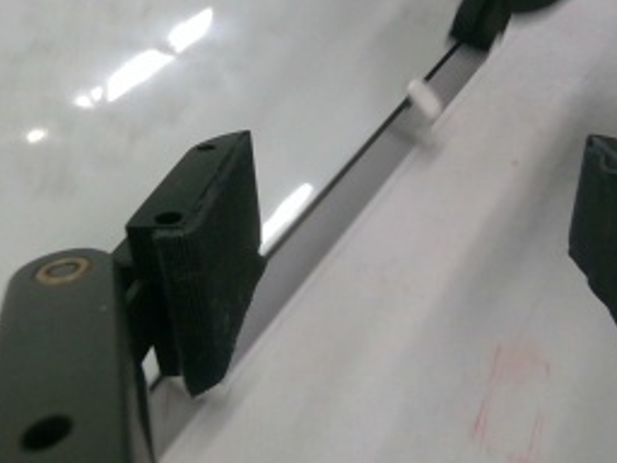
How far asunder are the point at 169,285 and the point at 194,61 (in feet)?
0.51

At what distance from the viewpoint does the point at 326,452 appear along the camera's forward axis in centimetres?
20.8

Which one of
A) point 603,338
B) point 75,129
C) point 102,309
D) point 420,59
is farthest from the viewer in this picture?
point 420,59

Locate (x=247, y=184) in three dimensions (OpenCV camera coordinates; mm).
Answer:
(-12, -9, 107)

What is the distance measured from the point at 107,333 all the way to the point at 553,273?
22.8 cm

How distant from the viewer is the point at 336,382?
0.730 ft

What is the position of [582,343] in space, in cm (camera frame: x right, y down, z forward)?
(12.4, 5.1, 22.3)

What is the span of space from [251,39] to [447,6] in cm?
12.9

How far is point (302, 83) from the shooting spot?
0.24m

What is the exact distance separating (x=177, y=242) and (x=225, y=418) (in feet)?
0.52

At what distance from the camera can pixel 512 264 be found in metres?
0.25

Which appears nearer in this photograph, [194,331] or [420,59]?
[194,331]

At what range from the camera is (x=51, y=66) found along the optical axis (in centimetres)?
19.3

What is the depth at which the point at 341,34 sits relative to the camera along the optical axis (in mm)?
252

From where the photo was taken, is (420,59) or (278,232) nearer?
(278,232)

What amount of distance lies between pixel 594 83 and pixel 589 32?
0.178ft

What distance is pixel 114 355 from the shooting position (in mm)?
64

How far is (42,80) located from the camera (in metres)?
0.19

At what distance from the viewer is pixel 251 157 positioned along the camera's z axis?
0.11 meters

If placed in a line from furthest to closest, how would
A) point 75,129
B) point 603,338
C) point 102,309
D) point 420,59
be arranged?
1. point 420,59
2. point 603,338
3. point 75,129
4. point 102,309

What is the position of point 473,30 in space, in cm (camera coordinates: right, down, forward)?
(5.3, -6.5, 16.3)

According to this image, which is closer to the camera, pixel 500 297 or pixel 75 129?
pixel 75 129

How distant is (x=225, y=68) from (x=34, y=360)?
17.8cm
